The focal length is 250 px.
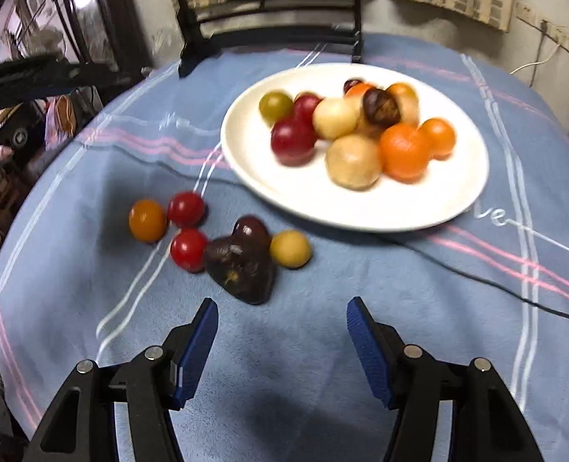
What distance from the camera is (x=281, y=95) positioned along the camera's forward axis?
8.85 inches

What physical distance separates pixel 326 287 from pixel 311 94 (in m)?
0.173

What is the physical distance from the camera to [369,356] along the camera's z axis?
81 mm

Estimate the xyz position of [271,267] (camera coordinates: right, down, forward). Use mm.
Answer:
(-8, 23, 158)

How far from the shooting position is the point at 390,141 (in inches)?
6.96

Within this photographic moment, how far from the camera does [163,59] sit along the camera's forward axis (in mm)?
1101

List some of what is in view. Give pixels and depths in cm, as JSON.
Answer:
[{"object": "white plate", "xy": [271, 175], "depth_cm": 20.8}]

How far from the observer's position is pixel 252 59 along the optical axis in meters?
0.387

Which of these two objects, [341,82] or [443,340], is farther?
[341,82]

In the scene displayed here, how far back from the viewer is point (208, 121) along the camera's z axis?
288 millimetres

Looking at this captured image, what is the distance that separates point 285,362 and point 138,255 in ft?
0.497

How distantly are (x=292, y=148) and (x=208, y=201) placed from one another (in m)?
0.085

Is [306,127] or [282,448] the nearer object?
[282,448]

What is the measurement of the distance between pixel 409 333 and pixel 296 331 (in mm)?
72

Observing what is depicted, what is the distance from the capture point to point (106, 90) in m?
1.238

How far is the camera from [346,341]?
14.1 cm

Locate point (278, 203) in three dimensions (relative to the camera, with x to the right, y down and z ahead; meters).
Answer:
(-0.004, -0.018, 0.162)

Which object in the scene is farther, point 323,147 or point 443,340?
point 323,147
